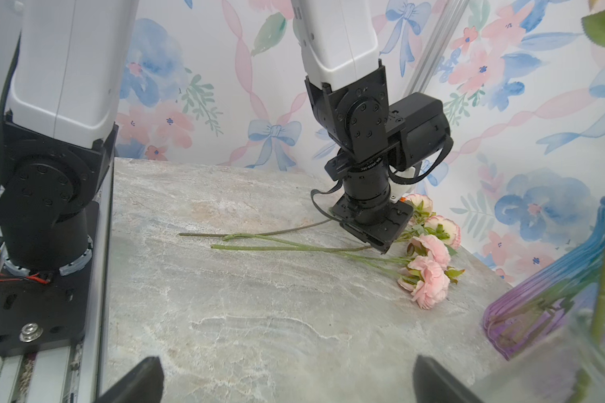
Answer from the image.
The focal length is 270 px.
Query: How distant is the vase at (532,309) from the gripper fingertips?
A) 352.6 centimeters B) 175.7 centimeters C) 43.7 centimeters D) 87.6 centimeters
Result: C) 43.7 centimeters
